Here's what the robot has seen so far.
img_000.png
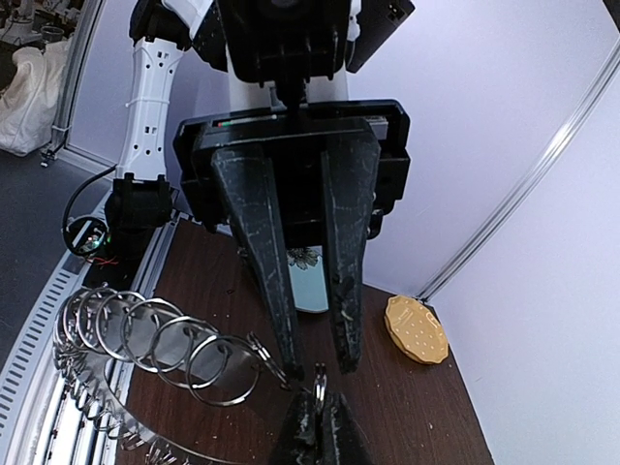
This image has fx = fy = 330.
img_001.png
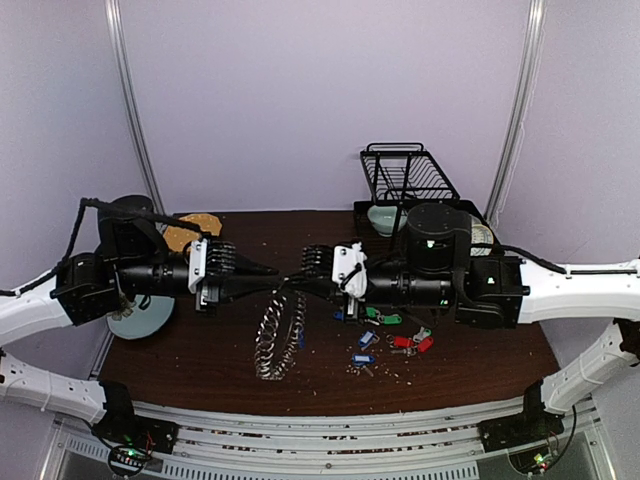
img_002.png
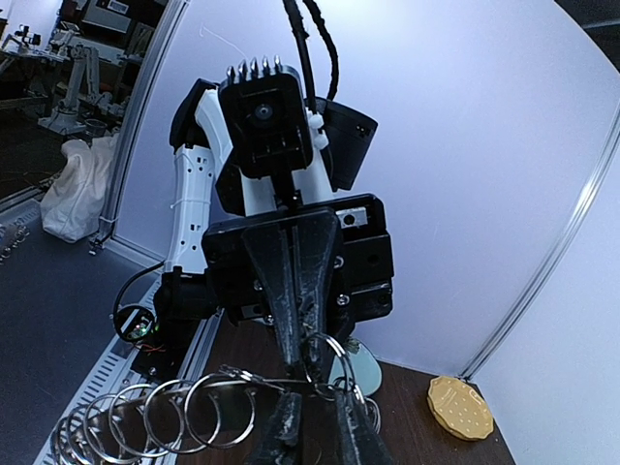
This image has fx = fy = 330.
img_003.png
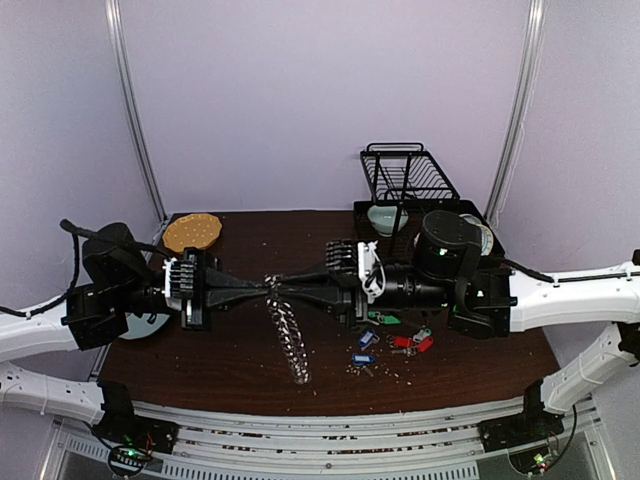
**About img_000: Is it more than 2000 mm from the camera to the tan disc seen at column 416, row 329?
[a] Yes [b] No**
[b] No

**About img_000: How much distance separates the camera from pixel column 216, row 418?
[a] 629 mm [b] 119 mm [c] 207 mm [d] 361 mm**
[d] 361 mm

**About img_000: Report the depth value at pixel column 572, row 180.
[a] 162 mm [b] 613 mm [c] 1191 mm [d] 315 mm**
[b] 613 mm

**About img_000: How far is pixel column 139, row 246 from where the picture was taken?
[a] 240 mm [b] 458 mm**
[b] 458 mm

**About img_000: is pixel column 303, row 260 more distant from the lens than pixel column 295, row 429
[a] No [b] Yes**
[b] Yes

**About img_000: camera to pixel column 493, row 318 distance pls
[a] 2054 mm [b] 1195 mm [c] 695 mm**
[c] 695 mm

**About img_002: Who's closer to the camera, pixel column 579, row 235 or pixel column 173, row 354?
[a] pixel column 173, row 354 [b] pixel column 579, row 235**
[a] pixel column 173, row 354

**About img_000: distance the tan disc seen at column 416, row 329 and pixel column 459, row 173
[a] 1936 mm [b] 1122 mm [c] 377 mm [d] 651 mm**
[c] 377 mm

